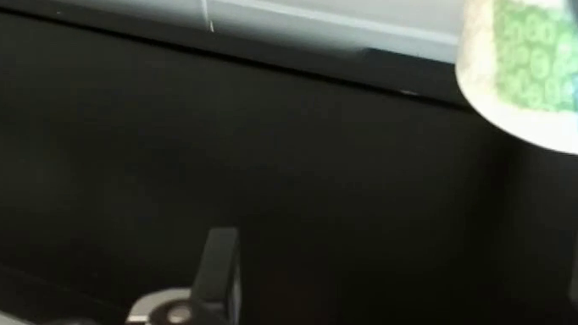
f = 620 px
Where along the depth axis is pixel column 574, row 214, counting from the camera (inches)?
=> 14.0 inches.
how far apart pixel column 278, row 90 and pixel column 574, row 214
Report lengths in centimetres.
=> 20.8 centimetres.
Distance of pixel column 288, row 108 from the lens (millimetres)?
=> 428 millimetres.
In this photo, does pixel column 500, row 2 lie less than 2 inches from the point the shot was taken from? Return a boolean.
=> False
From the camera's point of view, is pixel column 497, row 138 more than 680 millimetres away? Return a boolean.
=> False
